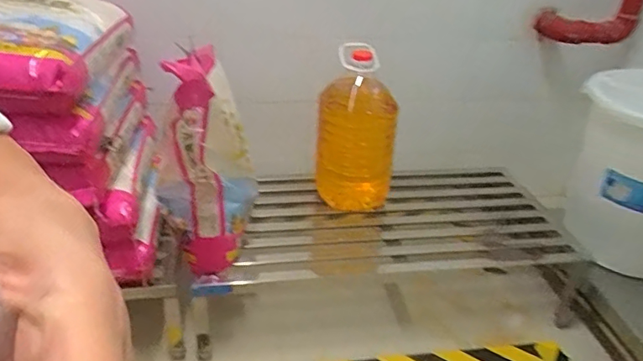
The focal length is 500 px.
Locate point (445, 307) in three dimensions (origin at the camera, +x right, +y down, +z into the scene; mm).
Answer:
(425, 436, 1708)

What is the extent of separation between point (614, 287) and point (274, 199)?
1184mm

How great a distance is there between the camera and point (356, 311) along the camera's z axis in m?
1.770

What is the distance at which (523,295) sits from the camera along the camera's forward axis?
5.810ft

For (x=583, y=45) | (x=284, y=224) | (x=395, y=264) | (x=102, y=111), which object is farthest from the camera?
(x=583, y=45)

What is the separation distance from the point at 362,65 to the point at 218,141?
0.510m

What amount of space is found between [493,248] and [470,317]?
0.816ft

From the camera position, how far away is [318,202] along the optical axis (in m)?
1.778

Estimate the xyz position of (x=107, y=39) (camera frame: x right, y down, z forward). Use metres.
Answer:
(-0.528, -0.346, 1.226)

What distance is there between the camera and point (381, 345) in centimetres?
172.2

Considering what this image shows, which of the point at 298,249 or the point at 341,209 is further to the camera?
the point at 341,209

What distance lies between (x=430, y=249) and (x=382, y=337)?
1.220 ft

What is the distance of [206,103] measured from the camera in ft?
3.856

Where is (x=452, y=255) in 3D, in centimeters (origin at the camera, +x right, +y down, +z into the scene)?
(40.7, 23.3, 154.3)

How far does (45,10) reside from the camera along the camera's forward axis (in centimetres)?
120.7

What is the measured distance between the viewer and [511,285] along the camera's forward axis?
1.798m

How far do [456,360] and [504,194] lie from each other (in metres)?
0.646

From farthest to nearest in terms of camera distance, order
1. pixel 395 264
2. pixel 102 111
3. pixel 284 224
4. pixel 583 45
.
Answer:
pixel 583 45 > pixel 284 224 > pixel 395 264 > pixel 102 111

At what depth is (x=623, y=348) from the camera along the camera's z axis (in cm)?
154.9

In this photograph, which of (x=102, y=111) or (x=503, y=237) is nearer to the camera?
(x=102, y=111)

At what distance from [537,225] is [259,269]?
3.096ft

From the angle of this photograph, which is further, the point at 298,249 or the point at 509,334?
the point at 509,334

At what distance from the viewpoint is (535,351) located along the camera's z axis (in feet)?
5.309
